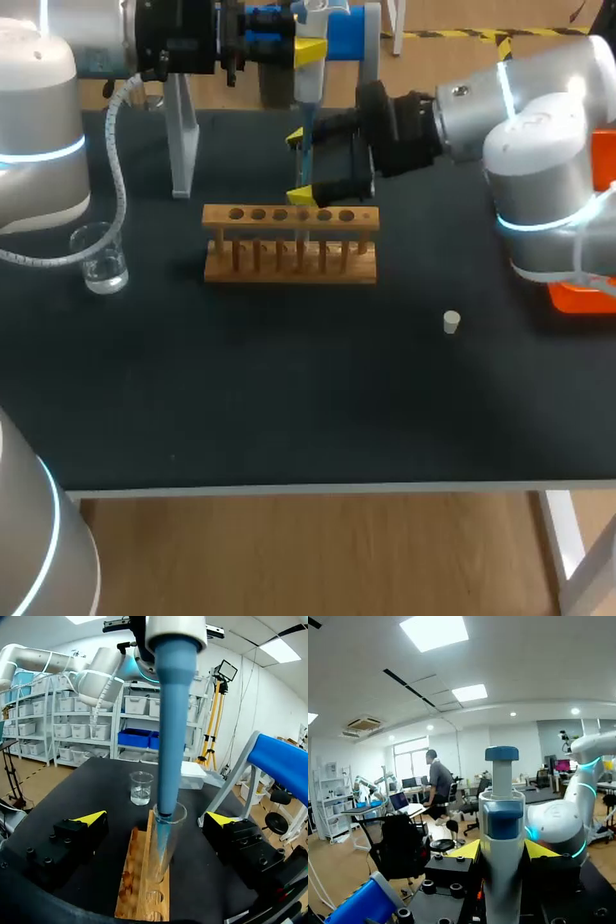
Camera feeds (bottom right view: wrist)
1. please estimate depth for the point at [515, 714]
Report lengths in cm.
That's 433.2 cm.
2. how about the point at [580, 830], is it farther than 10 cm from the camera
yes
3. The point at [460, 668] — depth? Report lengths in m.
Roughly 2.164 m.
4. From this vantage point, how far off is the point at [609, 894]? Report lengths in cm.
Close to 24.6 cm.
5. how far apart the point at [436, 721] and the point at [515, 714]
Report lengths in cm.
That's roughly 214.7 cm.
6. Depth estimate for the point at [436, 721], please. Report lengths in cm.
The point at [436, 721] sits about 435.4 cm away.
